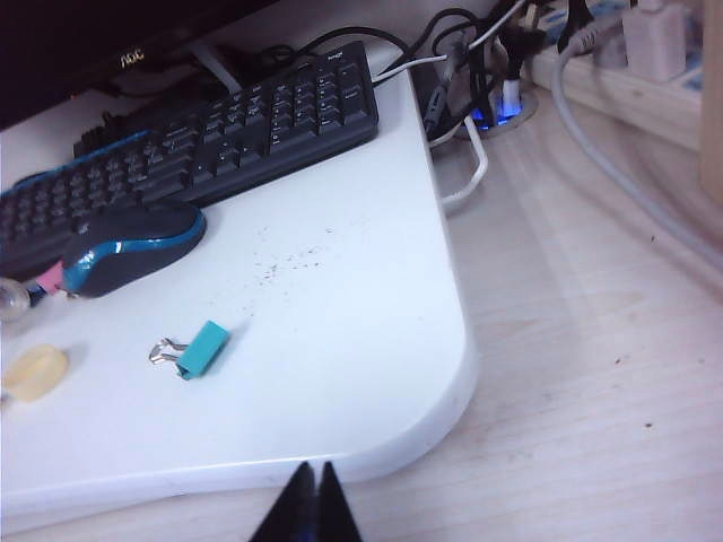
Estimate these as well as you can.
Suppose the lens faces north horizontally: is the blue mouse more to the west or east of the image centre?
west
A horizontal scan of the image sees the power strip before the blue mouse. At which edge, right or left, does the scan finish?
left
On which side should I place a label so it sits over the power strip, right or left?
right
